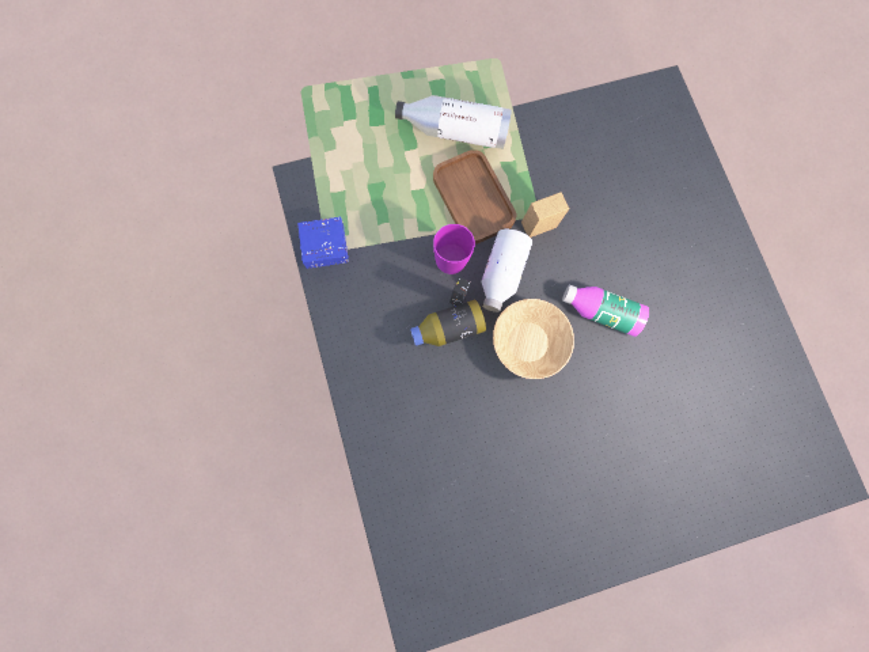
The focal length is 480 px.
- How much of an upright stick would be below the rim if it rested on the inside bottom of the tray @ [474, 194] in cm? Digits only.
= 1.2
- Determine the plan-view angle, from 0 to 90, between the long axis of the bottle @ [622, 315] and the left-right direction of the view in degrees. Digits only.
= 22
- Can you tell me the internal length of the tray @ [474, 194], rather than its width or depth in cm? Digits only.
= 14.8
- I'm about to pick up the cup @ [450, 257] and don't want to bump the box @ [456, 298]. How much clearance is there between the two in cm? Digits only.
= 2.5
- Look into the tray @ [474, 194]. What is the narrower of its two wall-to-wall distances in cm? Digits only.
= 9.0
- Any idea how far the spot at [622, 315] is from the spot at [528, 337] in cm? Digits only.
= 15.5
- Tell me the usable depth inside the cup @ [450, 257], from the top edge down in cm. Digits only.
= 7.3
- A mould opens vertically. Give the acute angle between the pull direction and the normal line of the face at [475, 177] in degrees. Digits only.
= 0
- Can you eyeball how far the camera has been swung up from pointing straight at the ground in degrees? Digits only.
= 11
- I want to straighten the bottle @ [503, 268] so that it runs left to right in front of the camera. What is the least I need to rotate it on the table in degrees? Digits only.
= 71
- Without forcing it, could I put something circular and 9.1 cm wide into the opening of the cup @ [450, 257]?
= no
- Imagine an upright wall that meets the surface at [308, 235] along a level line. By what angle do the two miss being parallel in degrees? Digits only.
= 90
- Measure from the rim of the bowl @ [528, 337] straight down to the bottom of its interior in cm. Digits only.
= 3.8
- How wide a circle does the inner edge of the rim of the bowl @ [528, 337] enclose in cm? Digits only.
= 13.0
